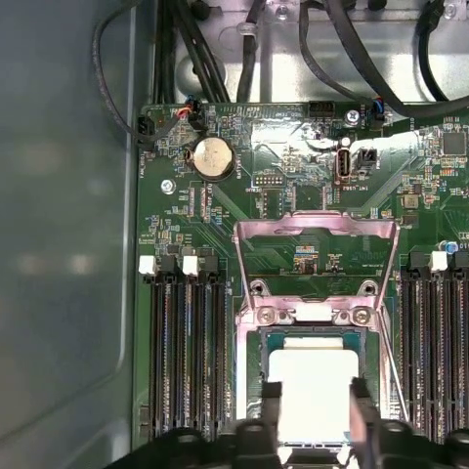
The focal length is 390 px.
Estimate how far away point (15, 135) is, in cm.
11.9
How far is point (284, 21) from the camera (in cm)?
21.6
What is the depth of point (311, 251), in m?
0.195
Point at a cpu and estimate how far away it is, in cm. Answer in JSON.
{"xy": [312, 376], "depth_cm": 18.3}
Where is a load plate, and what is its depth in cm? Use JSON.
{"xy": [314, 226], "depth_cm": 19.6}
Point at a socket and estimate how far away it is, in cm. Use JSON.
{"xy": [260, 342], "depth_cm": 19.2}
